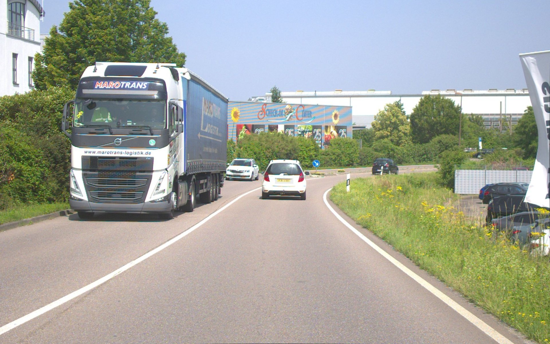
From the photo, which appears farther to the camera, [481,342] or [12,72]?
[12,72]

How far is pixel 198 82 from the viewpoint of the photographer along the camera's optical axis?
88.6 ft

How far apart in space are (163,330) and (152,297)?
203cm

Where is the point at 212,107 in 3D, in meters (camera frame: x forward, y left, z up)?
(30.87, 1.90, 1.91)

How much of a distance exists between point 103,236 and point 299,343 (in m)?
12.0

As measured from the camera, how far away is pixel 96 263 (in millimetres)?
14291

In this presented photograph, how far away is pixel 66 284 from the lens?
11973 millimetres

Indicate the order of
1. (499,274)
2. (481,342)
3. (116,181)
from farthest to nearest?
(116,181) > (499,274) > (481,342)

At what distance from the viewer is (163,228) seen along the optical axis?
2145 cm

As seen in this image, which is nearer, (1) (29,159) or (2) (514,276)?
(2) (514,276)

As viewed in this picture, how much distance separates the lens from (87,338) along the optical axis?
8354mm

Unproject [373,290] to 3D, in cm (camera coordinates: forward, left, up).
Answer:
(1153, -118, -143)

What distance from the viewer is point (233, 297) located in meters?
10.9

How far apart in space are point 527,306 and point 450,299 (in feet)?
4.57

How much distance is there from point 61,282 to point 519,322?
5888mm

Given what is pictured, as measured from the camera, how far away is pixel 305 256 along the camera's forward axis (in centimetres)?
1556

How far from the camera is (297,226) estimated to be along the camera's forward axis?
74.2 feet

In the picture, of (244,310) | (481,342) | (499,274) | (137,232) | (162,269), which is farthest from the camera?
(137,232)

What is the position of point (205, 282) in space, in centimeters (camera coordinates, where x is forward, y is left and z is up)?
(1218, 84, -141)

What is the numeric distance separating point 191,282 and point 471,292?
340 centimetres

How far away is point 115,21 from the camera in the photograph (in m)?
47.7

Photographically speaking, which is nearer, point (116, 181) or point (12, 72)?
point (116, 181)

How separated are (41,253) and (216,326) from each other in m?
7.94
